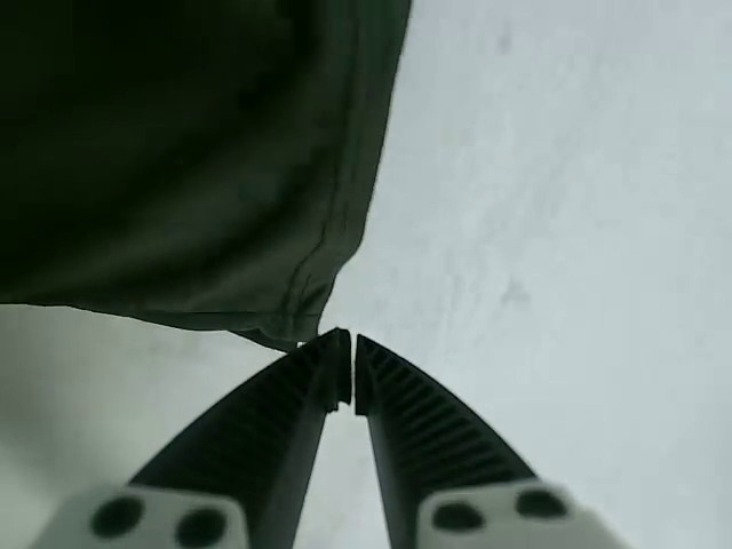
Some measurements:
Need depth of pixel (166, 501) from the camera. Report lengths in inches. 3 in.
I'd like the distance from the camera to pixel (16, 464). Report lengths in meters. 0.25 m.
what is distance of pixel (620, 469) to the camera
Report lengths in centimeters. 26 cm.
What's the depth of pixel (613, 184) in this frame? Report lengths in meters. 0.21 m.
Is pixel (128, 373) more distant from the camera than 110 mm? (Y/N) Y.
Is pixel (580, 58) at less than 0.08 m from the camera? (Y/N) N.
